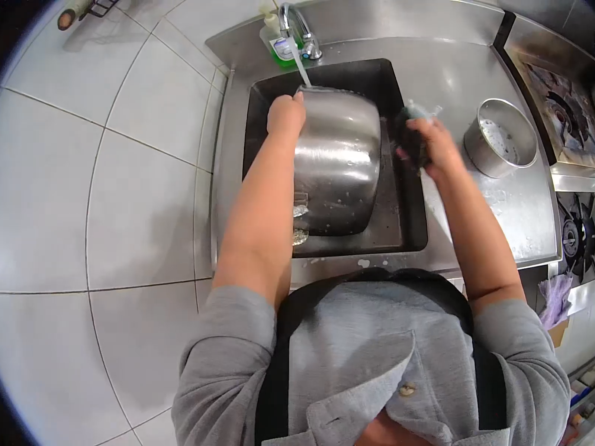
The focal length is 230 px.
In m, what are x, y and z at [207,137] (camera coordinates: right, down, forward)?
(-0.274, -0.255, 0.616)

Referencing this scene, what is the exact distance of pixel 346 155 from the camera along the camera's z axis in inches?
15.96

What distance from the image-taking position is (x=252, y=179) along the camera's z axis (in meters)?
0.310

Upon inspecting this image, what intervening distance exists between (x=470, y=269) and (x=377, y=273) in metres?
0.186

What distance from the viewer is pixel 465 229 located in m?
0.257

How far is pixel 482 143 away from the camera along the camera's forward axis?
0.353m

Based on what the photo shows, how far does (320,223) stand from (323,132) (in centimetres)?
18.9

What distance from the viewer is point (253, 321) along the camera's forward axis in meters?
0.198

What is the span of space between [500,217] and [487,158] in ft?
0.437

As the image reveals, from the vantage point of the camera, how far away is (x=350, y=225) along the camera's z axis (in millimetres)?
489

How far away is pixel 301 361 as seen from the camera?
0.528 ft

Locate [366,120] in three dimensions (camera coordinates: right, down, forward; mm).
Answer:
(133, -209, 413)

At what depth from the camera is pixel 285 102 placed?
0.370 metres

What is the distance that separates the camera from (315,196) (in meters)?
0.436

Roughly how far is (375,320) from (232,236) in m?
0.191

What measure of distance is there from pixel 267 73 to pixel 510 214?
2.439 ft

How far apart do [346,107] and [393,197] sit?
384 mm

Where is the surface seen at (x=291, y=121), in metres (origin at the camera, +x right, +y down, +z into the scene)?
(-0.014, -0.167, 0.352)
